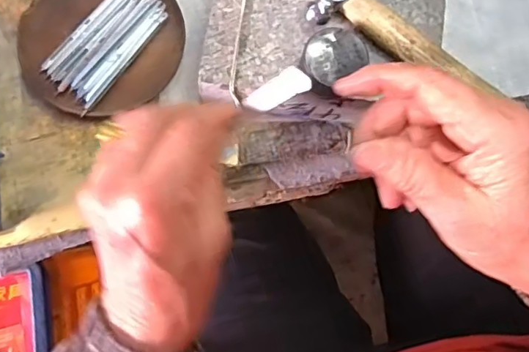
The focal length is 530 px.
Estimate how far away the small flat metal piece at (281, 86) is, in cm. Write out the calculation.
Opposite edges: (243, 106), (306, 74)
True size ~ 3.4 cm
Apparent size = sqrt((306 - 243)**2 + (106 - 74)**2) = 71 px
Distance = focal length * true size / apparent size = 530 * 3.4 / 71 = 25.4 cm
